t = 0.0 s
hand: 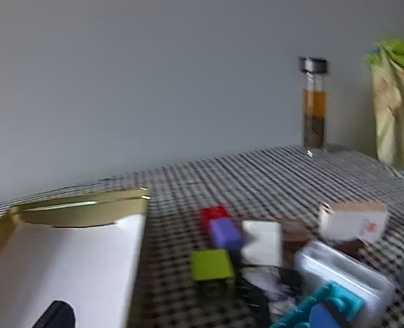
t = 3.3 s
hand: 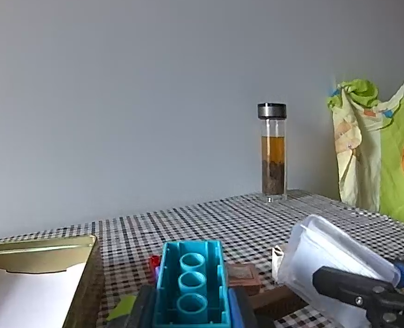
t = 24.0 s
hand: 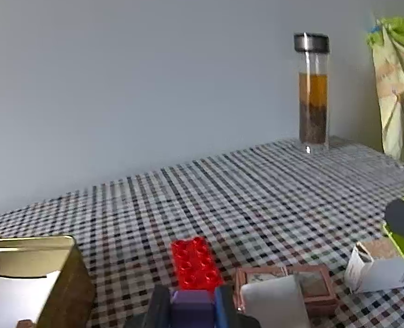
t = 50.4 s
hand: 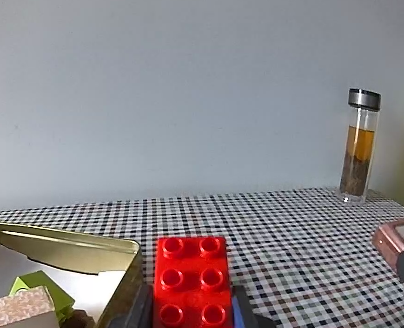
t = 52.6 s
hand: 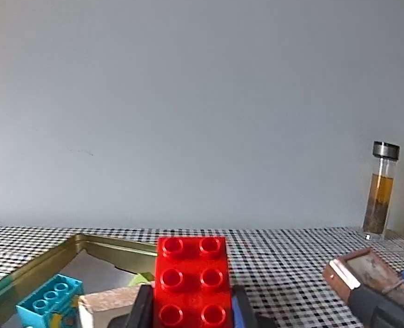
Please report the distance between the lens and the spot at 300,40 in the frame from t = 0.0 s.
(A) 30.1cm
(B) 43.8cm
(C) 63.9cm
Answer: (C)
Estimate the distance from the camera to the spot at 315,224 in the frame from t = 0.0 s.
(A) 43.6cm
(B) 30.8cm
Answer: (B)
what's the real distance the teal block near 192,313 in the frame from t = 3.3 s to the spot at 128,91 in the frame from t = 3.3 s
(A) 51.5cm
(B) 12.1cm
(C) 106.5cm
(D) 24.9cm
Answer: (A)
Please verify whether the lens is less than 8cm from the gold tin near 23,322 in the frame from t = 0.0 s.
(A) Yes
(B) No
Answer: (B)
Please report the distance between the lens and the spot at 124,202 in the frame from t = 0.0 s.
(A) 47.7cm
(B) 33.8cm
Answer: (B)
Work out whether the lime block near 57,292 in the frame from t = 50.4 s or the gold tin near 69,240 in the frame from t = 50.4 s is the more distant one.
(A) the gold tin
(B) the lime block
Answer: (A)
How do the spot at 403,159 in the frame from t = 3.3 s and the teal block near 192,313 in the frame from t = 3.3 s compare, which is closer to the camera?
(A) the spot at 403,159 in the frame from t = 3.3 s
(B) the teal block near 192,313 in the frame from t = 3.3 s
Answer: (B)
